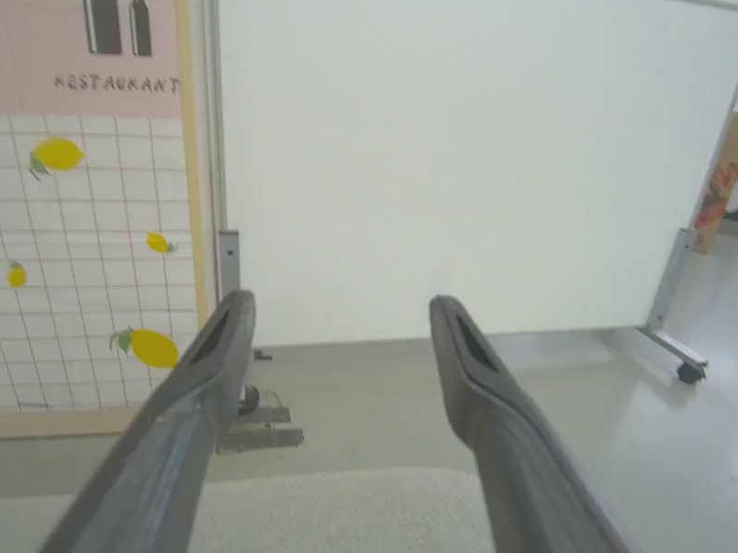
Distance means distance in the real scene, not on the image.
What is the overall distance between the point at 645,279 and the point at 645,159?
0.323m

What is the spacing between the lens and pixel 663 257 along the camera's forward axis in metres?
1.217

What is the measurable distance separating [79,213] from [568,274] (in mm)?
1075

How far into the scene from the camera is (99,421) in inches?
33.05

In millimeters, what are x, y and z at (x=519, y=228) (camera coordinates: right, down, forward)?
(344, -111, 1085)

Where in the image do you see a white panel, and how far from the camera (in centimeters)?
[473, 149], 97.9 centimeters

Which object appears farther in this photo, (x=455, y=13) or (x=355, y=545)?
(x=455, y=13)

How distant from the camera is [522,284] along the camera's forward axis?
3.788 ft

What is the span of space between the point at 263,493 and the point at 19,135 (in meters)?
0.621

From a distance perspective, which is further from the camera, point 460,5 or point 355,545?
point 460,5

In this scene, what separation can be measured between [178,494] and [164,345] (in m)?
0.819

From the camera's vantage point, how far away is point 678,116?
41.62 inches

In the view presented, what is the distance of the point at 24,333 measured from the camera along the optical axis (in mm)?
737

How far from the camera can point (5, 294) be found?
0.701m

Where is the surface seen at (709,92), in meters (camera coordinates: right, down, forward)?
(0.753, -0.410, 1.050)

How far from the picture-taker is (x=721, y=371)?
1.236 metres

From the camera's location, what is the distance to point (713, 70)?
1.030m

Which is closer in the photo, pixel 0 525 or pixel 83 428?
pixel 0 525
